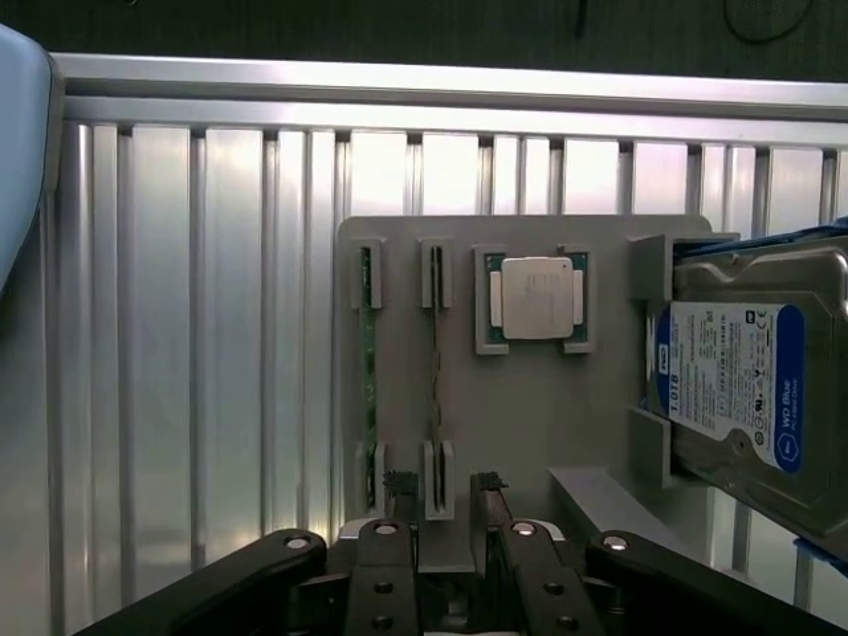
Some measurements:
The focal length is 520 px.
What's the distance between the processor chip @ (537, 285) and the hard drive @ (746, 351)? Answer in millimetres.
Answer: about 103 mm
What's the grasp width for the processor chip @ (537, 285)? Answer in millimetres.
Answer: about 38 mm
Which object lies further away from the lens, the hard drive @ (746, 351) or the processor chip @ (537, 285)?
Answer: the processor chip
